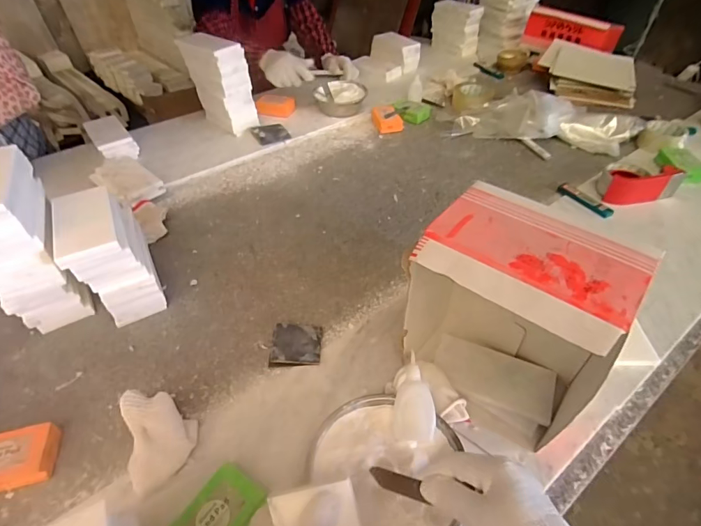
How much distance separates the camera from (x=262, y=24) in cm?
143.7

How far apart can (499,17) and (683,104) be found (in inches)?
27.32

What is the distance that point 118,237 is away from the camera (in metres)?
0.56

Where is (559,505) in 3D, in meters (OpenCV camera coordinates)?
(0.231, 0.269, 0.454)

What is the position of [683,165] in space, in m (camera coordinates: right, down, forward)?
(0.720, -0.211, 0.883)

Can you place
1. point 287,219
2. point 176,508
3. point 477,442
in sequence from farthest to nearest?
point 287,219, point 477,442, point 176,508

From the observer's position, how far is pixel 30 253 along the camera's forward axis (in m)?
0.53

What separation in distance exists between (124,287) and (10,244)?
0.14 meters

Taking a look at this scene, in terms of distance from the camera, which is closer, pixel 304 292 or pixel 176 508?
pixel 176 508

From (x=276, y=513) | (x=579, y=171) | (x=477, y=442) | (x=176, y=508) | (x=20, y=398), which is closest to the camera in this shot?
(x=276, y=513)

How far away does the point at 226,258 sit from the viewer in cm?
74.9

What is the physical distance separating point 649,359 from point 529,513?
39.1 cm

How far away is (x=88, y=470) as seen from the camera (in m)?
0.49

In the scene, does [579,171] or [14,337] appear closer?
[14,337]

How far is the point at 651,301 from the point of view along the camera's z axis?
64.2cm

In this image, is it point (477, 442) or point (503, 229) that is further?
point (477, 442)

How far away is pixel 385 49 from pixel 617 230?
99.9 centimetres

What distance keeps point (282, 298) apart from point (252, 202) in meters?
0.29

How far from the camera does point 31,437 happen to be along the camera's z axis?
487mm

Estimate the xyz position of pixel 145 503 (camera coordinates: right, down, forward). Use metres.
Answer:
(-0.216, 0.254, 0.435)

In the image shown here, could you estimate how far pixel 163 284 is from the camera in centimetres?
70.4

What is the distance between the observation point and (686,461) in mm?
1273

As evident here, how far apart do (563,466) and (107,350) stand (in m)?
0.63
